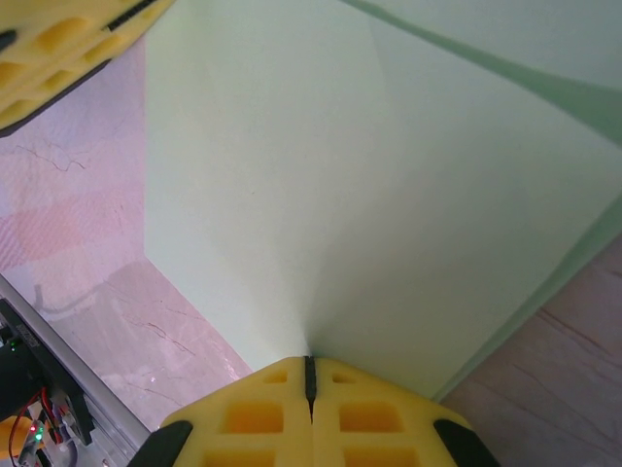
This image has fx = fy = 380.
Prompt: Does the gap between the lens and the spot at pixel (314, 213) exceed 0.1 meters? Answer in JSON.
Response: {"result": false}

Prompt: If I'm looking through this camera, how far away is the spot at pixel (224, 377) (metres)? Answer in JSON.
Response: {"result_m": 0.128}

Prompt: In the actual world, the spot at pixel (224, 377) is how far from the spot at pixel (342, 72) (metres)? Answer in JSON.
Response: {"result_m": 0.105}

Prompt: Report the point-to-point distance between the spot at pixel (314, 213) and the spot at pixel (341, 343). Measure in metres. Answer in JSON.
Response: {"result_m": 0.030}

Prompt: In terms of distance to the camera, which is greater: the spot at pixel (269, 334) or the spot at pixel (342, 72)? Answer in JSON.
Response: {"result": "spot at pixel (269, 334)"}

Prompt: Please tell me the depth of the spot at pixel (187, 156) as seen from the camera. Measure in metres. Answer in JSON.
Response: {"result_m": 0.097}

Prompt: Who's farther from the camera here, the spot at pixel (341, 343) or the spot at pixel (395, 206)? Answer in JSON.
Response: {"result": "spot at pixel (341, 343)"}

Prompt: The spot at pixel (187, 156) to the spot at pixel (395, 206), how far (metres)? Answer in JSON.
Response: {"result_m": 0.058}

